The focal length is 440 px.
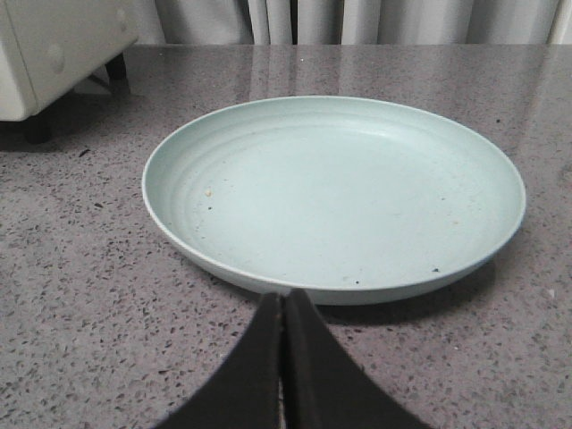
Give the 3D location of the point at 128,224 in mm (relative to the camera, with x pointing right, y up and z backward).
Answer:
(-91, -11, -246)

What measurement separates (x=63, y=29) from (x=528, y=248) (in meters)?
0.336

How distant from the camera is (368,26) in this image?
55.7 cm

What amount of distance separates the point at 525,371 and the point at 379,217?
0.103m

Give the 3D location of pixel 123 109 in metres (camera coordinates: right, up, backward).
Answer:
(-0.145, 0.083, -0.384)

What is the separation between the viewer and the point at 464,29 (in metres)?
0.559

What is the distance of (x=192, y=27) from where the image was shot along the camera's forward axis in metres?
0.586

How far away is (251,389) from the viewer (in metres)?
0.071

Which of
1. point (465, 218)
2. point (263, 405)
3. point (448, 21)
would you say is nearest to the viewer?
point (263, 405)

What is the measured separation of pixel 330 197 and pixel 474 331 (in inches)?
4.34

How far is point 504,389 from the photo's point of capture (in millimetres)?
162

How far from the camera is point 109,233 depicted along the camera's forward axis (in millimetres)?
240

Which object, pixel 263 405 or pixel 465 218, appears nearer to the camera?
pixel 263 405

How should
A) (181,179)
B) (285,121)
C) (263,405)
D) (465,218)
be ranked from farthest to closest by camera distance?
(285,121) > (181,179) > (465,218) > (263,405)

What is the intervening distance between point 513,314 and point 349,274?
7.2cm

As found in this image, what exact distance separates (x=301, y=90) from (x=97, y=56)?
0.594 feet

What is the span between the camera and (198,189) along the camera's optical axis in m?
0.269

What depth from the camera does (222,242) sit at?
22.9 cm

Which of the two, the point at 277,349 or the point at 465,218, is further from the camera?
the point at 465,218

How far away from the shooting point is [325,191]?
26.8cm

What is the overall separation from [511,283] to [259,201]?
138mm

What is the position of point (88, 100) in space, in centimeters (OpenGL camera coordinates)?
(-18.4, 9.5, -40.2)

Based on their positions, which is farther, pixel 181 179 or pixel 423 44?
pixel 423 44
